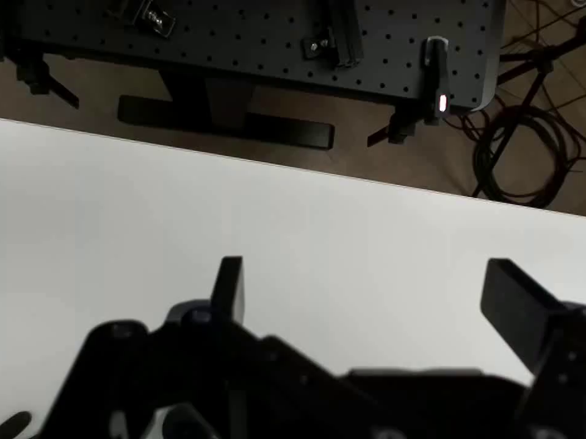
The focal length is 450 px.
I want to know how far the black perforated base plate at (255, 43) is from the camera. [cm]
Approximately 54.8 cm

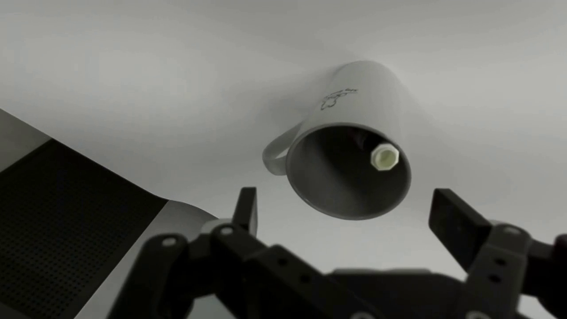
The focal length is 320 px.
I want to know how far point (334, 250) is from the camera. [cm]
Approximately 48.6 cm

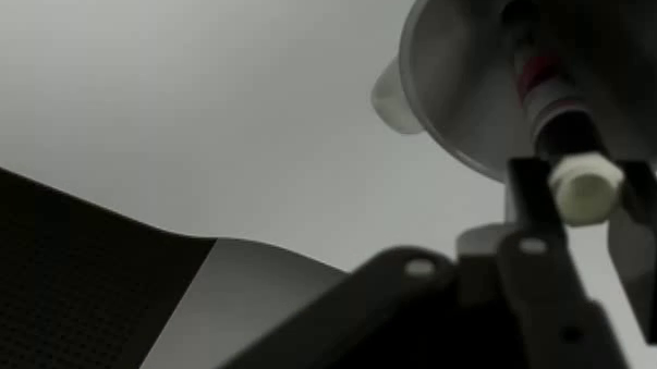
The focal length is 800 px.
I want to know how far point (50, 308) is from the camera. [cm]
Approximately 84.4 cm

